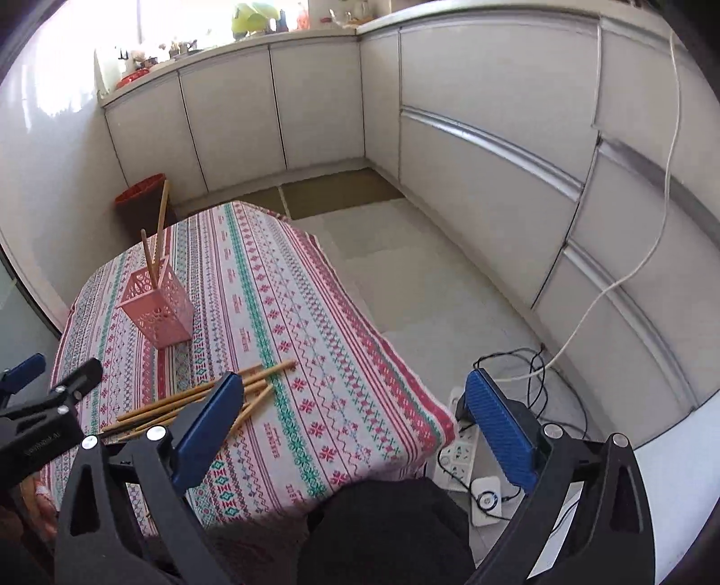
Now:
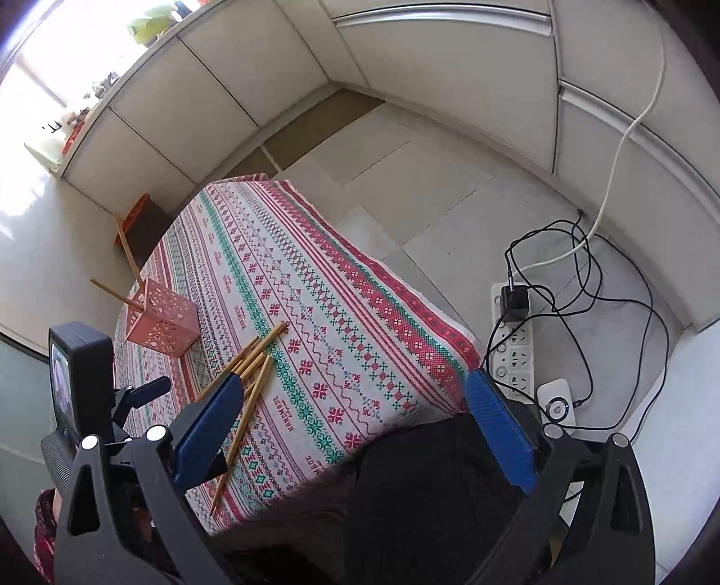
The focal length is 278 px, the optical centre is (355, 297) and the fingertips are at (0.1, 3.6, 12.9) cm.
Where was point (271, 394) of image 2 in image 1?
[262, 419]
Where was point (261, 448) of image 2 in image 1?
[236, 466]
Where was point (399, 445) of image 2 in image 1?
[376, 490]
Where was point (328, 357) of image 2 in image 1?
[331, 403]
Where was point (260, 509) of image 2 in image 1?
[215, 525]
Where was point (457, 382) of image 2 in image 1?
[434, 449]
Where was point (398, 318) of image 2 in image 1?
[399, 389]
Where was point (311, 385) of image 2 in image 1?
[308, 423]
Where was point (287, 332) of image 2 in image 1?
[294, 370]
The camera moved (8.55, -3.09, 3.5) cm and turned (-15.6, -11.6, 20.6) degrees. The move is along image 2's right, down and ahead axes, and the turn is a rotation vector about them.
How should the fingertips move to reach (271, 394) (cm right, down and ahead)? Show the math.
Match in image 1: (262, 419)
Lens distortion: large, but it mostly cancels out here
Corrected for the turn = (262, 419) rotated by (15.6, 11.6, -20.6) degrees = (356, 348)
Shift in x = 356 - 271 = 85 px
Pixels from centre = 356 - 355 = 1 px
Depth = (focal length * move right - pixels from centre * move ahead) / shift = (278 * 8.55 - 1 * 3.5) / 85 = (2376.9 - 3.5) / 85 = 2373.4 / 85 = 27.9 cm
Right of the camera: about -9.2 cm
Down from the camera: about 10.5 cm
From the fingertips = (right, down, depth) - fingertips = (-9.2, 10.5, 27.9) - (0.1, 3.6, 12.9) = (-9.3, 6.9, 15.0) cm
Is that point where the fingertips would close? no
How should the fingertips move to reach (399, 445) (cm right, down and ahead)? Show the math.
Match in image 1: (376, 490)
Lens distortion: too large to triangulate
Estimated depth: about 20.9 cm
Right of the camera: about 3.7 cm
Down from the camera: about 12.5 cm
From the fingertips = (right, down, depth) - fingertips = (3.7, 12.5, 20.9) - (0.1, 3.6, 12.9) = (3.6, 8.9, 8.0) cm
Is that point where the fingertips would close? no
